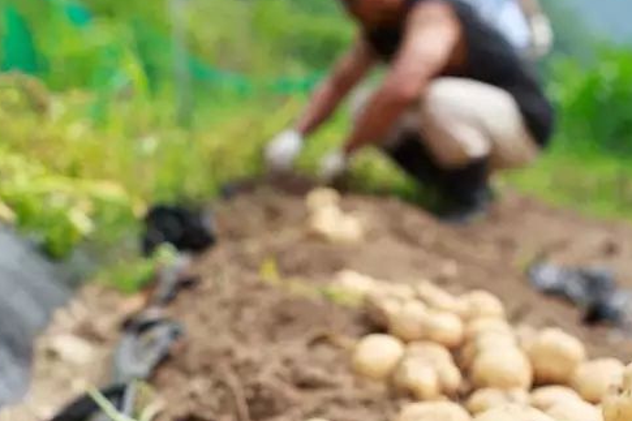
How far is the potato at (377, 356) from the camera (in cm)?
110.6
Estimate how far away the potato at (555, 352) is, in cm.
103.8
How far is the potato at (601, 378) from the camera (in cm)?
98.6
